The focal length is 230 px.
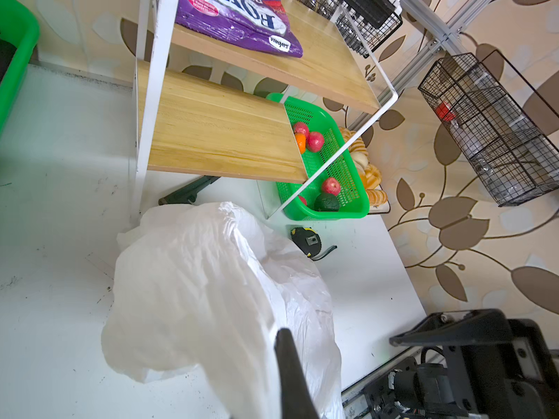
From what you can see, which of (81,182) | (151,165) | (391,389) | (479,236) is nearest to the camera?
(151,165)

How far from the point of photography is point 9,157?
36.9cm

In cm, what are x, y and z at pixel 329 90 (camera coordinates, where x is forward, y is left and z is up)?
(28.0, -5.9, 13.2)

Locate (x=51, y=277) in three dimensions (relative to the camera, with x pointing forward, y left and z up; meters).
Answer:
(0.330, 0.329, -0.091)

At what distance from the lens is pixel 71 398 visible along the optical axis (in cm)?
29.0

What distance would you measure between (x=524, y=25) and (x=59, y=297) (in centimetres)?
110.2

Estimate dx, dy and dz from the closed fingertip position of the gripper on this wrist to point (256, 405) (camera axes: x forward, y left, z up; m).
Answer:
(-0.034, 0.004, 0.004)

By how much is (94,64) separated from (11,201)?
33.5 centimetres

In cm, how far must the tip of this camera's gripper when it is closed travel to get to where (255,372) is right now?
2.5

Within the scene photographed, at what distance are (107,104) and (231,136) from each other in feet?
1.035

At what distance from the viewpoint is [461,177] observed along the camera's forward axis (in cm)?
70.3

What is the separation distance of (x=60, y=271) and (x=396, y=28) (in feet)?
2.309

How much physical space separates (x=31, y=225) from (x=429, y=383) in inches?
28.29

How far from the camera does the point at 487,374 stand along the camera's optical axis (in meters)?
0.190

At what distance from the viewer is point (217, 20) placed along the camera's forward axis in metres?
0.197

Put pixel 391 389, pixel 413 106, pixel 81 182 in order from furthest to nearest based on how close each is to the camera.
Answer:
pixel 413 106, pixel 391 389, pixel 81 182

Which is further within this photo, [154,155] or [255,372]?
[154,155]

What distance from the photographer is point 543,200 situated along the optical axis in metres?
0.568

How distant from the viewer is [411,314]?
26.90 inches

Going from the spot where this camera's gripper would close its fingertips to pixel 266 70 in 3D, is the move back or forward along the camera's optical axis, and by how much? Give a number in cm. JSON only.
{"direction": "forward", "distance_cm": 14.3}

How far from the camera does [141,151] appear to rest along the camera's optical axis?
27.8 centimetres

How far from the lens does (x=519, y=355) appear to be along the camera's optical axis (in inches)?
6.82

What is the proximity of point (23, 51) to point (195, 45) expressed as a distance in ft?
1.214

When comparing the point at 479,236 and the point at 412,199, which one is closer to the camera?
the point at 479,236

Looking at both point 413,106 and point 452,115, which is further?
point 413,106

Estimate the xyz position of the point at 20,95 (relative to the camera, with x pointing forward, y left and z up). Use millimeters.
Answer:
(417, 471, 194)

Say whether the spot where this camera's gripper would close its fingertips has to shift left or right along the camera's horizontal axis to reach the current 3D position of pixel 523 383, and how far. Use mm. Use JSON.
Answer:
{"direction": "right", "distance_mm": 170}
